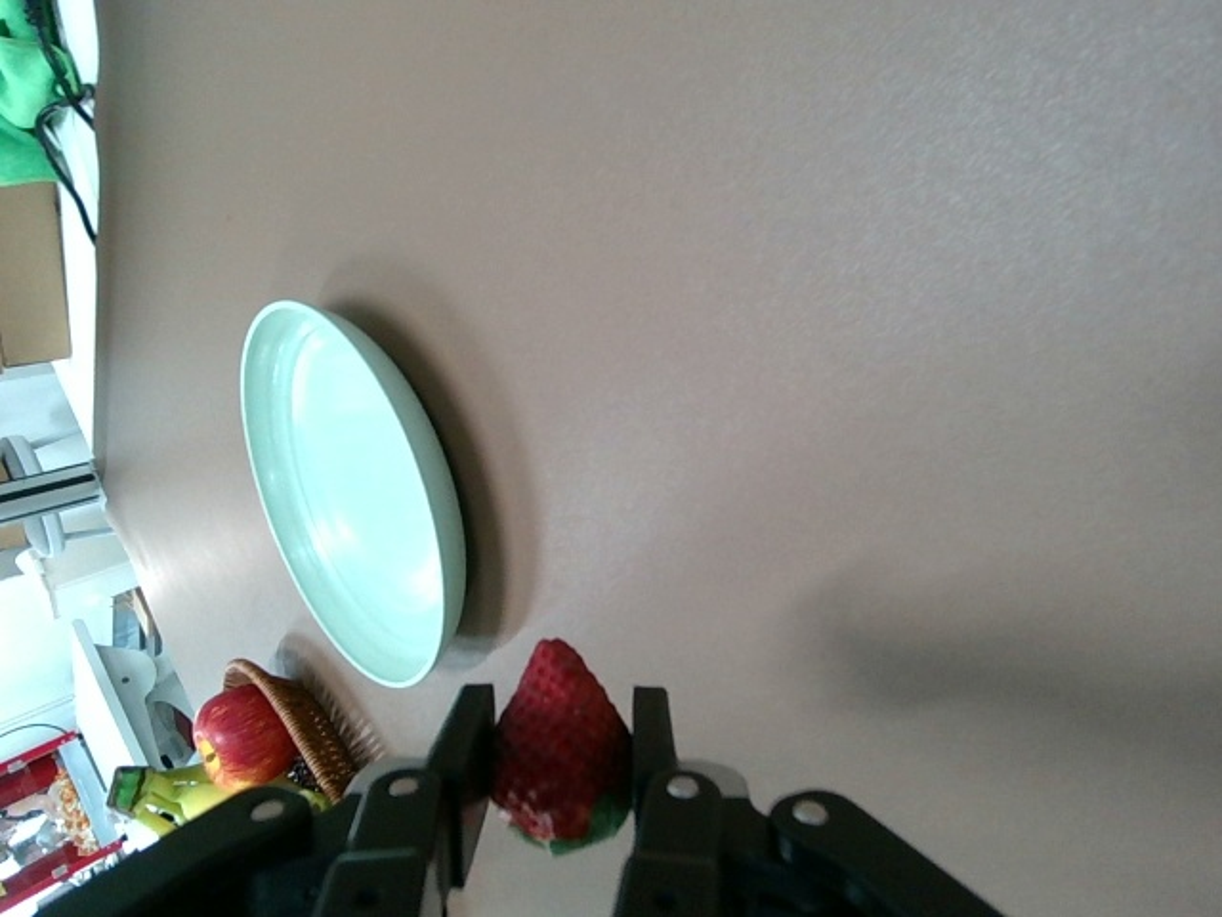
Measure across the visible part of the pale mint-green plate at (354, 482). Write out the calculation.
Physical span ≈ 18.6 cm
Edges: (289, 302), (423, 678)
Span in pixels = √((423 − 289)² + (678 − 302)²) = 399 px
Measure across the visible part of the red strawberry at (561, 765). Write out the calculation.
Physical span ≈ 4.0 cm
Edges: (561, 640), (561, 849)
Span in pixels = 849 − 640 = 209 px
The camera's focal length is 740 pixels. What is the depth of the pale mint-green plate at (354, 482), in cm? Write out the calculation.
Depth = focal length × physical span ÷ span in pixels = 740 × 18.6 ÷ 399 = 34.5 cm
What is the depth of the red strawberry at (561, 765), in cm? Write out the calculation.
Depth = focal length × physical span ÷ span in pixels = 740 × 4.0 ÷ 209 = 14.2 cm
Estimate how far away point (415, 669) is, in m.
0.357
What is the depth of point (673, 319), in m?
0.219
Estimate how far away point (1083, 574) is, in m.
0.155
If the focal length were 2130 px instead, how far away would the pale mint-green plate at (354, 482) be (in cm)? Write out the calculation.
Depth = focal length × physical span ÷ span in pixels = 2130 × 18.6 ÷ 399 = 99.3 cm
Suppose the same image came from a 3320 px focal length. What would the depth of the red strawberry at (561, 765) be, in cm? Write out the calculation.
Depth = focal length × physical span ÷ span in pixels = 3320 × 4.0 ÷ 209 = 63.5 cm
